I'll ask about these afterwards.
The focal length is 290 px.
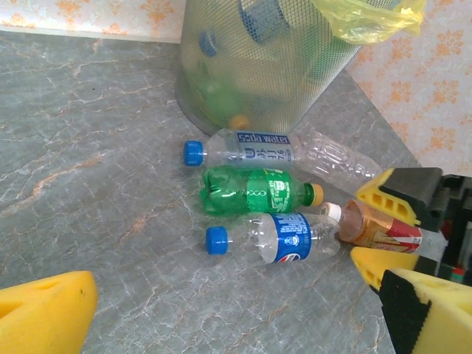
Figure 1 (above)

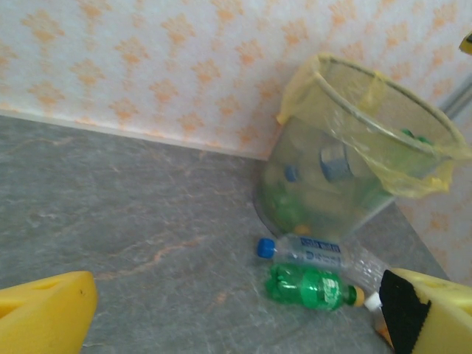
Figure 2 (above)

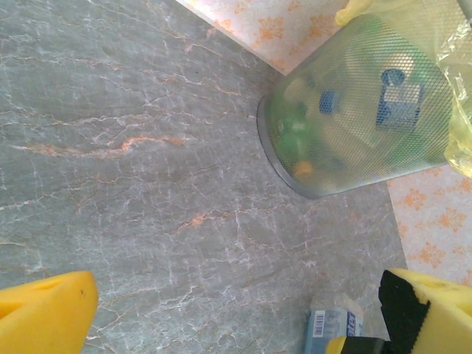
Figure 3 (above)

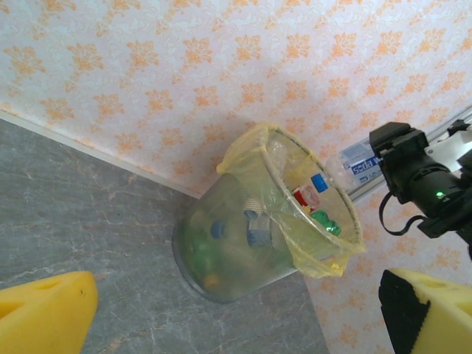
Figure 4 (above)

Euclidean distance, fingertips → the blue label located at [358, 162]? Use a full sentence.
The straight-line distance between the gripper tips and the blue label located at [358, 162] is 0.437 m.

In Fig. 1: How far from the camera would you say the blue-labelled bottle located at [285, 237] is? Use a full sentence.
The depth of the blue-labelled bottle located at [285, 237] is 0.313 m.

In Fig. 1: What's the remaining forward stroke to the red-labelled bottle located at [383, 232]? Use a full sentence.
The gripper's remaining advance to be level with the red-labelled bottle located at [383, 232] is 0.236 m.

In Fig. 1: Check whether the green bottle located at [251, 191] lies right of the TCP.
yep

